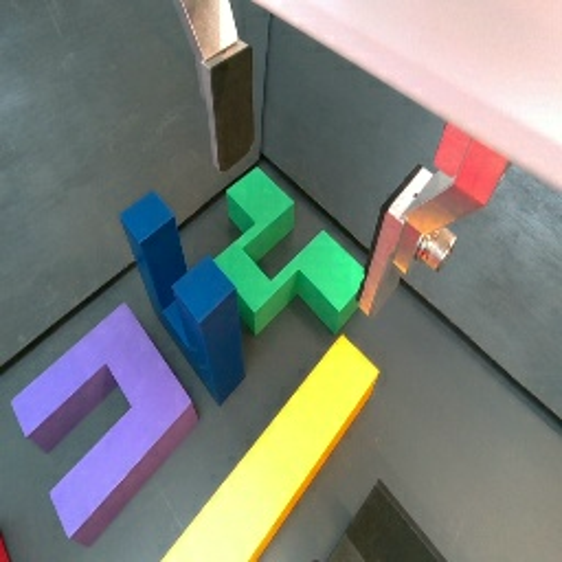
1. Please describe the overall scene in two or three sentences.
Several brightly coloured blocks of differing shapes rest on a dark grey surface in the corner of what appears to be a container with grey walls. Purple, blue, green and yellow pieces are visible, and a small part of a red object appears at the lower left edge. Parts of a gripper extend into the view from above.
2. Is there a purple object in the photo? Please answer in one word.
Yes
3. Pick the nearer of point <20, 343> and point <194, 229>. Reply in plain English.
In the depth comparison of point <20, 343> and point <194, 229>, the closer one is point <20, 343>.
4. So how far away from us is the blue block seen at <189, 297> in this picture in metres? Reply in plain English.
Measured from the camera, the blue block seen at <189, 297> is 0.220m away.
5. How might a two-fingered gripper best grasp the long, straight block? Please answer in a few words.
Across its narrow width, near the middle.
